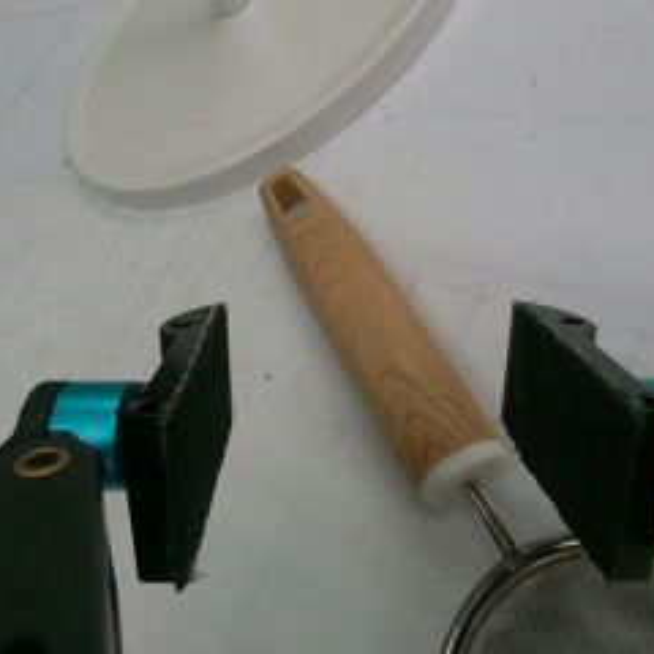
<question>I need the width of the handle at (437,429). (in inches)</question>
<answer>A gripper closing on the handle at (437,429) needs an opening of about 0.8 inches.</answer>
<question>What's the z-distance of the handle at (437,429) from the camera, in inches?</question>
<answer>Measured from the camera, the handle at (437,429) is 5.0 inches away.</answer>
